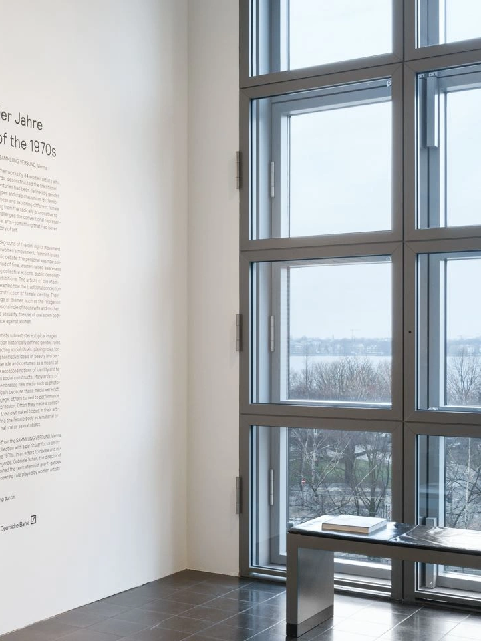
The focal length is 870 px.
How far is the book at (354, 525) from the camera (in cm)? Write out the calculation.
Edge pixels: (323, 521), (384, 526)
Actual span ≈ 29.7 cm
Span in pixels = √((384 − 323)² + (526 − 521)²) = 61 px
Distance = focal length × actual span / span in pixels = 870 × 29.7 / 61 = 423.6 cm
